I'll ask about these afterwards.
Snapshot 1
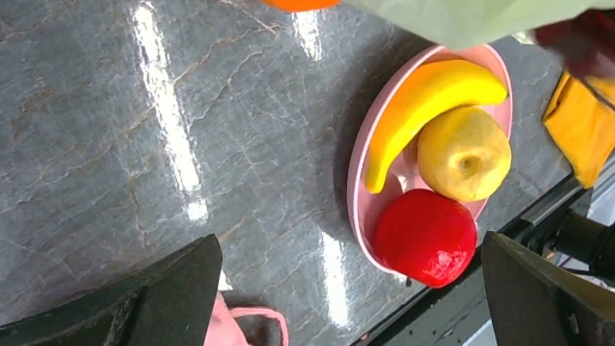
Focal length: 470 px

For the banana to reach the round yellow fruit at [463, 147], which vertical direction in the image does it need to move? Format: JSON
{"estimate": "down"}

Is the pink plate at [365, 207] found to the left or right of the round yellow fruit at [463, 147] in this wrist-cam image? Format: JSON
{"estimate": "left"}

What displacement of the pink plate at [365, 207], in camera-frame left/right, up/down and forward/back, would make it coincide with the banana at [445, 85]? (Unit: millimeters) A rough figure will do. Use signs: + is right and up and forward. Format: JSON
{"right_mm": 55, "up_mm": 86, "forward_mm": -33}

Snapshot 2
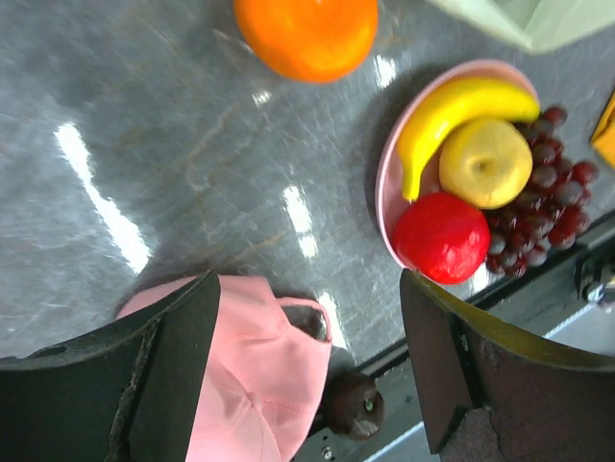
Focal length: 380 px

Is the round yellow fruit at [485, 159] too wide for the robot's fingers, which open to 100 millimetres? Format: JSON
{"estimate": false}

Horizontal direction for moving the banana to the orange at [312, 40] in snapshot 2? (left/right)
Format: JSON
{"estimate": "left"}

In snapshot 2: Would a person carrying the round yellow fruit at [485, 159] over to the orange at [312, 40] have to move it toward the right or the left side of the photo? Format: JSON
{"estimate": "left"}

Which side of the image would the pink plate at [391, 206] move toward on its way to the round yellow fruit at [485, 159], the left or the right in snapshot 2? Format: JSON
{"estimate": "right"}

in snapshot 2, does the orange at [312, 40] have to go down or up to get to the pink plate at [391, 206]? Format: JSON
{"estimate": "down"}

